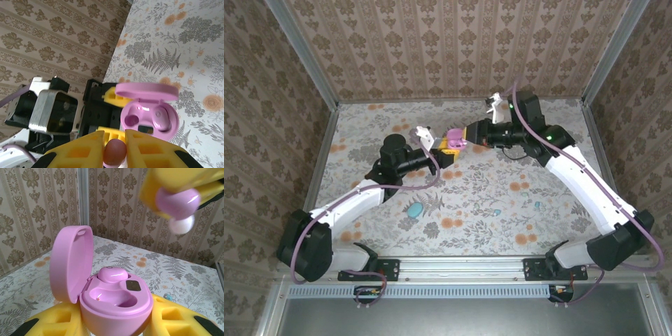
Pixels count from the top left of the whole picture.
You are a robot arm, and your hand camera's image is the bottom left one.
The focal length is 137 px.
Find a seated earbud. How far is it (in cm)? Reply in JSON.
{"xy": [112, 274], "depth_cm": 9.0}
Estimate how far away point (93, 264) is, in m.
0.563
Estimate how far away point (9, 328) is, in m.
0.325
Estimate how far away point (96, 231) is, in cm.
86.2
